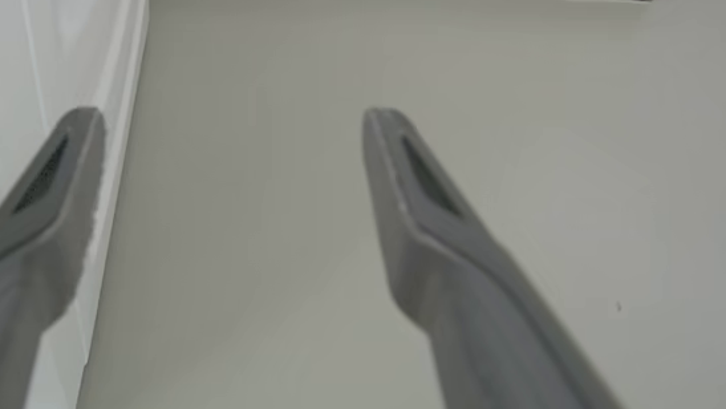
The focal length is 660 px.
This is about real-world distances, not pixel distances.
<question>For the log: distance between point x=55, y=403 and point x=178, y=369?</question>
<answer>11.2 cm</answer>
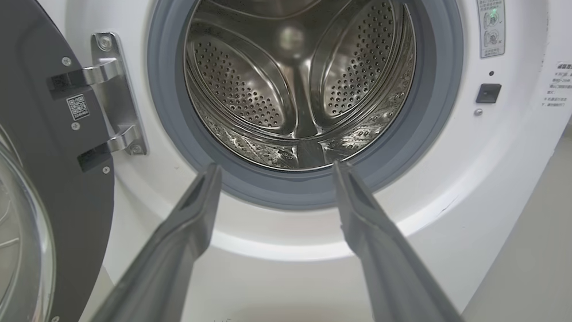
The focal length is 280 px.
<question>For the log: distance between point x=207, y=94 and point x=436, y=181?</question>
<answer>55.7 cm</answer>
